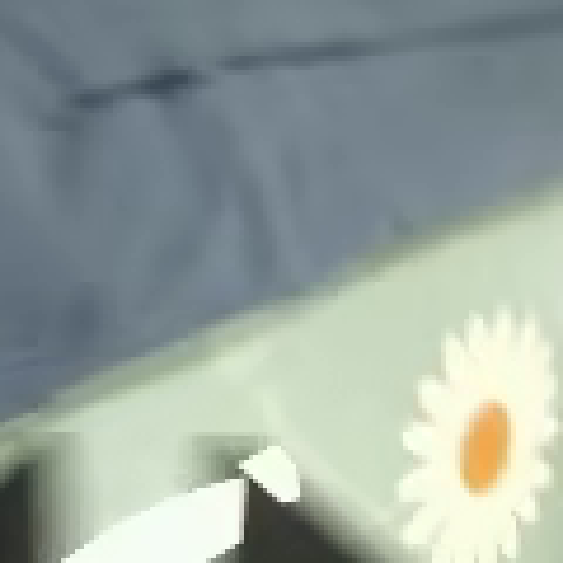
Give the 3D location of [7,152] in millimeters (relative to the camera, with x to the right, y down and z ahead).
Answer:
(-71, -33, 286)

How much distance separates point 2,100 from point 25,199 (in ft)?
0.086

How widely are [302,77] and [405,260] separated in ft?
0.289

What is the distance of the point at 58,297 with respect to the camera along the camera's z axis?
30.4cm

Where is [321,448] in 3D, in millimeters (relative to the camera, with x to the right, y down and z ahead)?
(14, 58, 396)

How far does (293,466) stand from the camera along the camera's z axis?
1.266ft

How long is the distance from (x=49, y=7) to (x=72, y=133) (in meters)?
0.034

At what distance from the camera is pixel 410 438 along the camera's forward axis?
17.16 inches

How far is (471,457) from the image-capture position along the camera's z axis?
0.470 meters

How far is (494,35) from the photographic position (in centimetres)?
44.6

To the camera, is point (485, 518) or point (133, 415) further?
point (485, 518)

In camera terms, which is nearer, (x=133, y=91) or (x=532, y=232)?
(x=133, y=91)

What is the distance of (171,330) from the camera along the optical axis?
33.7 cm

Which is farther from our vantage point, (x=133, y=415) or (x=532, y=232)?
(x=532, y=232)

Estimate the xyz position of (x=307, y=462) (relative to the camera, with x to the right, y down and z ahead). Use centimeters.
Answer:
(0.9, 6.2, 39.1)

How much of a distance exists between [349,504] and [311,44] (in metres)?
0.163

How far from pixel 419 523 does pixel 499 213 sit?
0.417ft

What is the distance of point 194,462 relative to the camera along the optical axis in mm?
351

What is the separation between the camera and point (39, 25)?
290 millimetres

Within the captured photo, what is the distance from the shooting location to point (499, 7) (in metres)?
0.447

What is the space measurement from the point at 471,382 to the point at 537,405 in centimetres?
5.5
